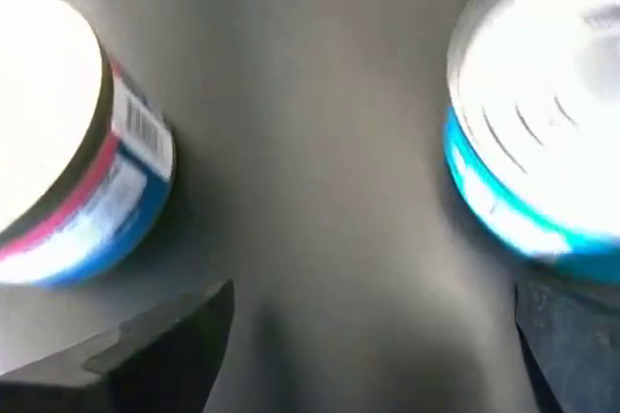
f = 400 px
Q: Gripper needs to face the pink-and-blue tin at (31, 145). What's the shift across and up/down?
A: left 8.4 cm and up 4.1 cm
Q: i need the depth for the pink-and-blue tin at (31, 145)
A: 9.4 cm
